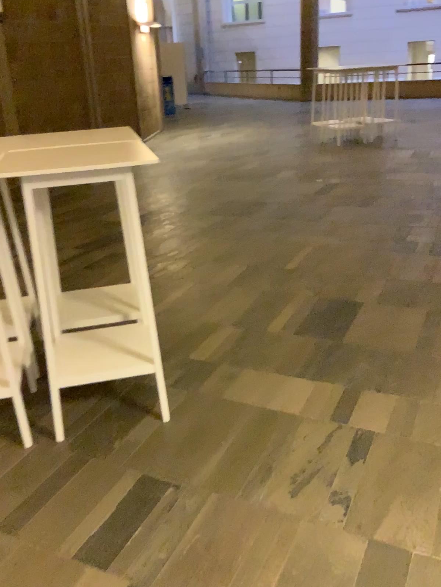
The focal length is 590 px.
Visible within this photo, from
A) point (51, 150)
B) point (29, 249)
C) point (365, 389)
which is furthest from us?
point (365, 389)

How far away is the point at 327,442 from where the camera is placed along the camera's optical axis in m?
2.45

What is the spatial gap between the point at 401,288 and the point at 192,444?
6.90ft

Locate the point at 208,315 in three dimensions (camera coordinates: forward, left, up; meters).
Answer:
(3.70, 0.07, -0.14)

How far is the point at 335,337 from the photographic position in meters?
3.33

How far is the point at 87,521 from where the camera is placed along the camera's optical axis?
2.09 metres

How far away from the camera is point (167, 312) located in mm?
3761

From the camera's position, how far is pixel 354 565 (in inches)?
73.2

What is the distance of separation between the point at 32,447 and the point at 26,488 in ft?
0.89

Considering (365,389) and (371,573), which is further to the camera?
(365,389)

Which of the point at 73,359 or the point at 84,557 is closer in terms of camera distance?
the point at 84,557

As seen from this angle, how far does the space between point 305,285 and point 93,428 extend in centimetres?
197

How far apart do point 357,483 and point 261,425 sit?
52 cm

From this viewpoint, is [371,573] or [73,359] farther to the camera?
[73,359]

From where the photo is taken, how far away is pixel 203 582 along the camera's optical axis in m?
1.83

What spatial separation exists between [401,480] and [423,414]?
1.50 ft

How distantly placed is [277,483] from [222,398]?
0.65m

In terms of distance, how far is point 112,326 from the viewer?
9.66ft

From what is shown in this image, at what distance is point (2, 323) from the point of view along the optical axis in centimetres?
248

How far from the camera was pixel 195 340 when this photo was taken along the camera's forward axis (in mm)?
3391

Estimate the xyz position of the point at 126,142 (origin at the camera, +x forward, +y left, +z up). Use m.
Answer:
(2.45, 0.40, 0.64)

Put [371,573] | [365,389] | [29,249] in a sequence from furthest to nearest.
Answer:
[365,389] > [29,249] > [371,573]

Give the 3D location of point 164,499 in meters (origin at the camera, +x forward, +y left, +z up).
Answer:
(2.18, 0.21, -0.76)
